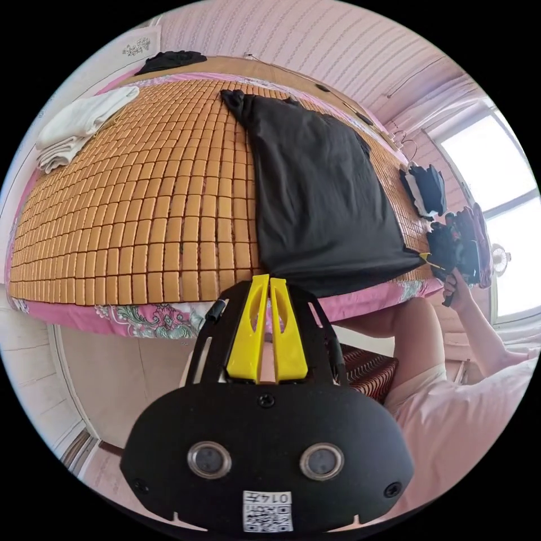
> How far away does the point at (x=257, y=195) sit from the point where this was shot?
~28.7 cm
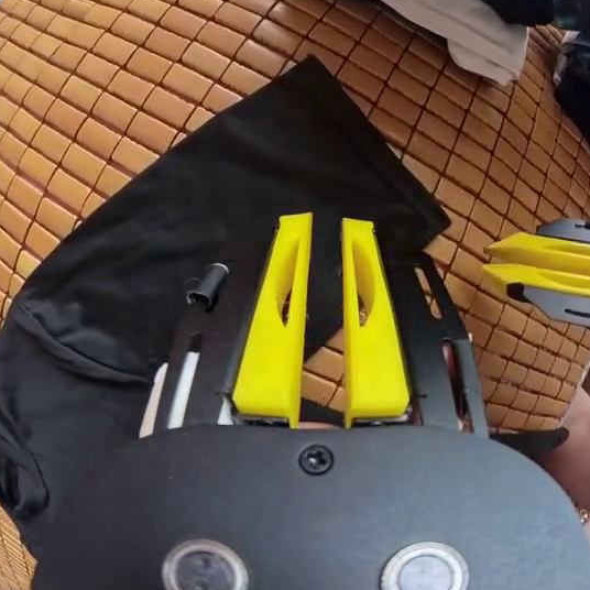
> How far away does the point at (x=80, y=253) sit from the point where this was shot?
~23.2 cm
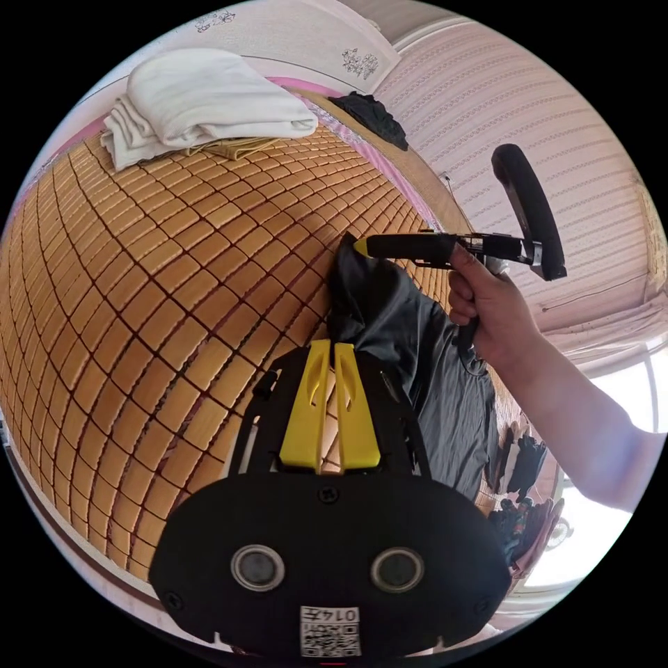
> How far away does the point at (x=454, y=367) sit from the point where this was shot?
~42.8 cm
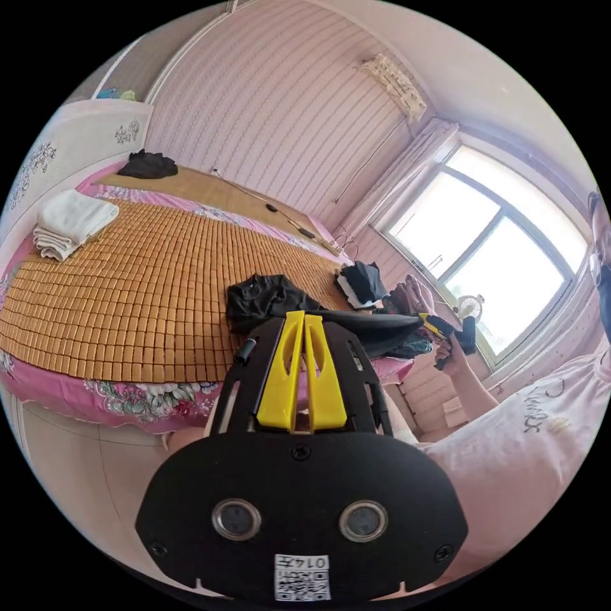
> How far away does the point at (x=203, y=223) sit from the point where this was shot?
~85.2 cm
